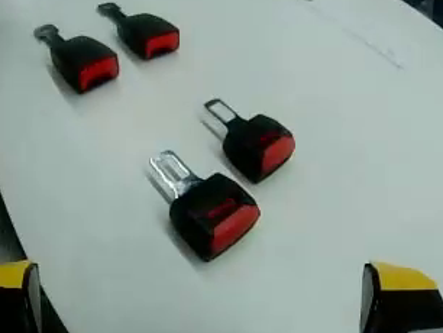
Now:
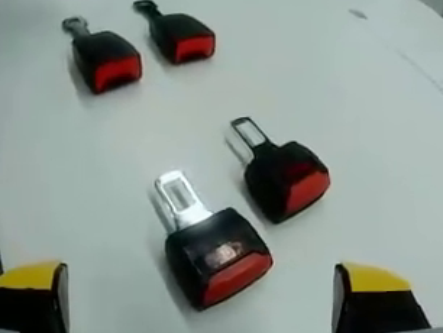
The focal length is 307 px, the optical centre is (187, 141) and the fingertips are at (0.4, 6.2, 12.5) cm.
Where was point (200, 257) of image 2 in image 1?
[203, 216]
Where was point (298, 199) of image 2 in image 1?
[271, 160]
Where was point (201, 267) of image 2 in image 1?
[206, 223]
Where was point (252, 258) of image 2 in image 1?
[244, 211]
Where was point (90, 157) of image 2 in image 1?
[84, 148]
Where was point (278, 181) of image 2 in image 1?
[252, 148]
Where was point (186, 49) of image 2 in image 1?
[154, 46]
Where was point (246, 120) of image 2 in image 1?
[217, 102]
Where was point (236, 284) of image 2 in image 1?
[235, 234]
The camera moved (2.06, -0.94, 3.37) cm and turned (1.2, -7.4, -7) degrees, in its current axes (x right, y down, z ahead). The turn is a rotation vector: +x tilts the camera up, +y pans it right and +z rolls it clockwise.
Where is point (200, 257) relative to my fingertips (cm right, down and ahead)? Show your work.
Same point in image 1: (203, 216)
Lens distortion: too large to triangulate
Depth by eye ~ 15.9 cm
Right of the camera ~ 0.7 cm
Down from the camera ~ 6.3 cm
From the fingertips = (right, down, depth) - fingertips = (0.7, 6.3, 15.9) - (0.4, 6.2, 12.5) = (0.3, 0.1, 3.4) cm
Between the fingers? no
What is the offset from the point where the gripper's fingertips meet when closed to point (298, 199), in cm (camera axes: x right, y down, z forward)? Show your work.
Same point in image 1: (271, 160)
Lens distortion: too large to triangulate
Depth by eye ~ 20.1 cm
Right of the camera ~ 7.7 cm
Down from the camera ~ 4.0 cm
From the fingertips = (right, down, depth) - fingertips = (7.7, 4.0, 20.1) - (0.4, 6.2, 12.5) = (7.3, -2.2, 7.6) cm
Between the fingers? no
